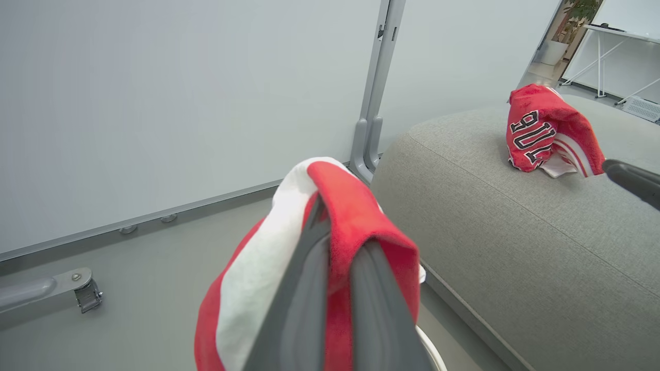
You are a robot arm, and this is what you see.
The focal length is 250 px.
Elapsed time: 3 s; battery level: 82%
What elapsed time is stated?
3 s
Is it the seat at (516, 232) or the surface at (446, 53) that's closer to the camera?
The seat at (516, 232) is closer.
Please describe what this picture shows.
A gripper holds a red and white piece of fabric, while another red fabric item with lettering lies on a grey upholstered seat beside white panels.
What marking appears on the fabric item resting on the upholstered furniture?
Dark lettering with a white outline
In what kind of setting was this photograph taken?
It was taken indoors, in a room with a grey floor and white panels.
